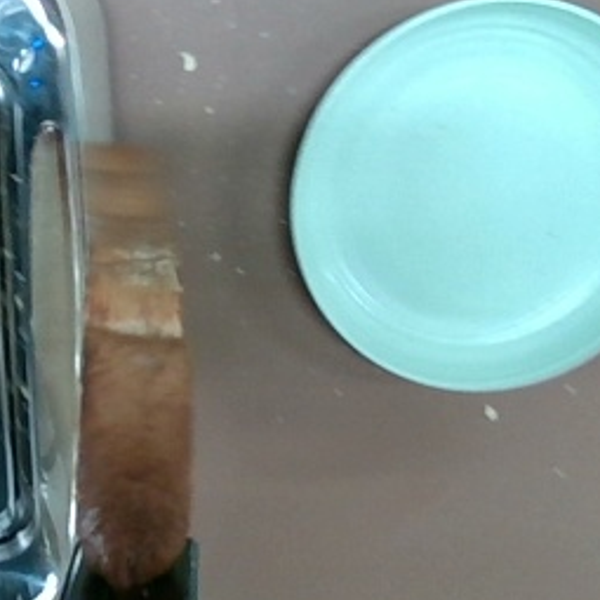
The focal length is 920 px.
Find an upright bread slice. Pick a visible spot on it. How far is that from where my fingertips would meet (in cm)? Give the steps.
Where the fingertips would meet: pixel (134, 590), depth ≈ 16.4 cm
Upright bread slice: pixel (132, 354), depth ≈ 14.0 cm
Ahead = object depth - fingertip depth = 14.0 - 16.4 = -2.4 cm
Right of the fingertips ≈ 0.1 cm
Down from the fingertips ≈ -4.6 cm
Straight-line distance = √(ahead² + right² + down²) = √((-2.4)² + 0.1² + (-4.6)²) = 5.2 cm
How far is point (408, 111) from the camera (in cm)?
45.0
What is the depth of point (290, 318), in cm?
48.3
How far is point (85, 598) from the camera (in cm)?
13.8
